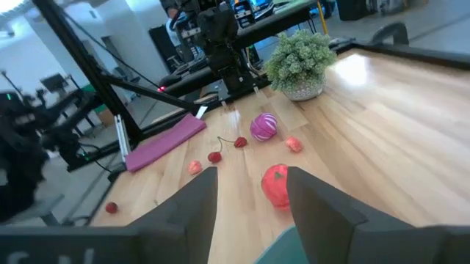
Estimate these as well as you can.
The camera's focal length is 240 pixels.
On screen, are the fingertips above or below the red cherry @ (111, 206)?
above
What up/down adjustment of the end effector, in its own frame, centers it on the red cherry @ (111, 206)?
23.9 cm down
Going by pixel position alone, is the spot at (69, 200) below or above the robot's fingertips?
below
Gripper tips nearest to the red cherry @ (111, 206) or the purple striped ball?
the purple striped ball
